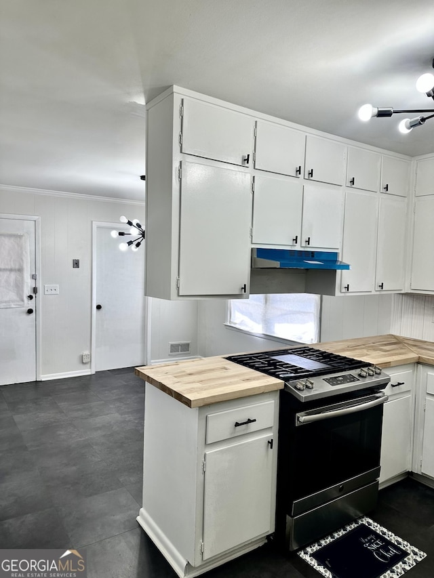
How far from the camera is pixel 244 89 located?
2131 millimetres

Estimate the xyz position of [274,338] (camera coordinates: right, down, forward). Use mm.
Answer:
(676, 584, 4637)

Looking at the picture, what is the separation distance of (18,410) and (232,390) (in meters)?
3.16

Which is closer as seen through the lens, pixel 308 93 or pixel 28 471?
pixel 308 93

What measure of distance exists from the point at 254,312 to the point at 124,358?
85.1 inches

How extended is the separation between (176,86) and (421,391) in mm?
2556

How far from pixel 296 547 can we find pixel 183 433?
906 mm

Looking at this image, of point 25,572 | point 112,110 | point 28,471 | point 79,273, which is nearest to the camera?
point 25,572

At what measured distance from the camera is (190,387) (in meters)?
1.94

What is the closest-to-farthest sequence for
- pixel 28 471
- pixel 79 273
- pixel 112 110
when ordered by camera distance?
pixel 112 110 → pixel 28 471 → pixel 79 273

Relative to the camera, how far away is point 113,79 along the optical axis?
2.02 meters

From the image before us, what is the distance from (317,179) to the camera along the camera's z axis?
9.07 ft

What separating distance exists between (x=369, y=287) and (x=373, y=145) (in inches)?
43.4

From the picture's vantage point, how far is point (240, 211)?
7.89ft

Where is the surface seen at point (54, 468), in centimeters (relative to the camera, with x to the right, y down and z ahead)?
(-122, 135, 296)

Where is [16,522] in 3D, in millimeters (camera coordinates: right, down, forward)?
(-1183, 1382, 2322)

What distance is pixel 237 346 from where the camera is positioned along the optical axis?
537 cm

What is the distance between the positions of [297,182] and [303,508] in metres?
1.98

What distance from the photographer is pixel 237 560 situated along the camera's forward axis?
2.06 meters

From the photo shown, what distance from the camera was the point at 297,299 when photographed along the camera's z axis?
430 centimetres

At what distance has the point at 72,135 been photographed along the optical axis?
2.91 m

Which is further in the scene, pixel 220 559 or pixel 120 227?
pixel 120 227

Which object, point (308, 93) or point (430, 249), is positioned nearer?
point (308, 93)
